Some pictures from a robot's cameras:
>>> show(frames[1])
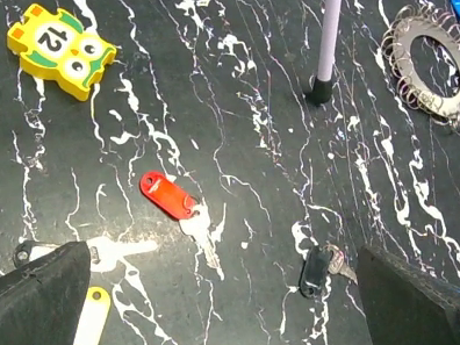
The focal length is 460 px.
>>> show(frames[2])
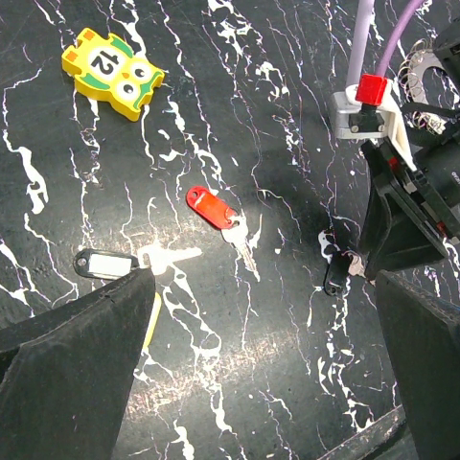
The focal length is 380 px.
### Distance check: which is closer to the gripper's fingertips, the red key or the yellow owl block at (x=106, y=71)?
the red key

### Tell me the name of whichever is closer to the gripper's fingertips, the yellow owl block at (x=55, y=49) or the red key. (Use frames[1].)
the red key

